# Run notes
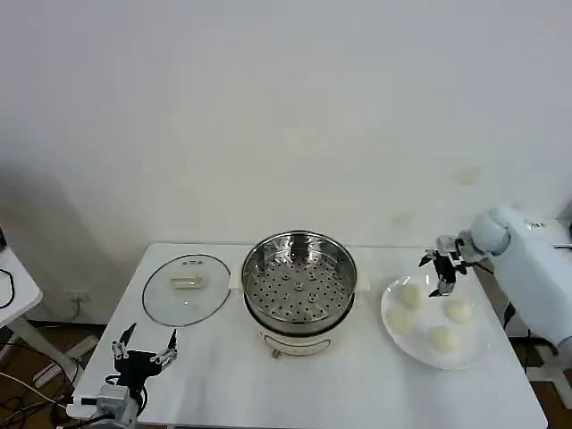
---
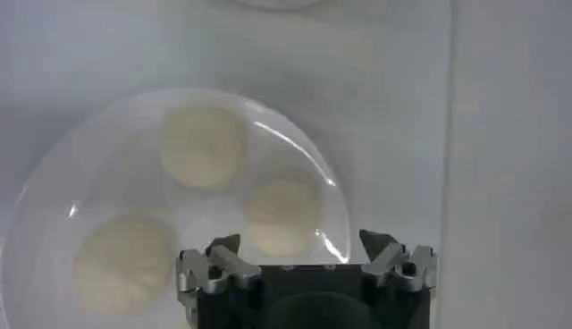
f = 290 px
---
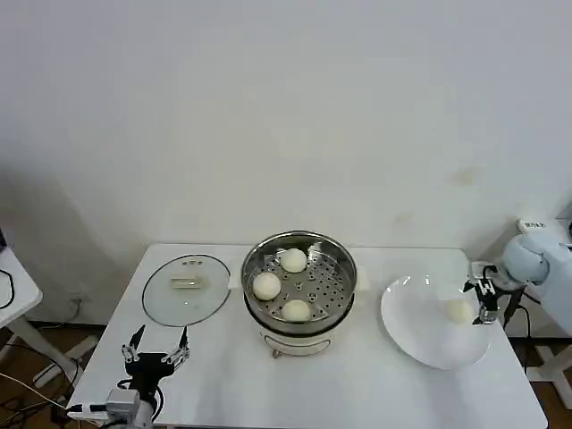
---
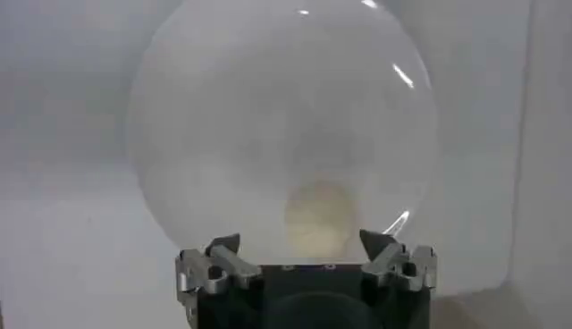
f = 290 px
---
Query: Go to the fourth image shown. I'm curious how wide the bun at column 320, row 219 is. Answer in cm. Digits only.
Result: 8.1
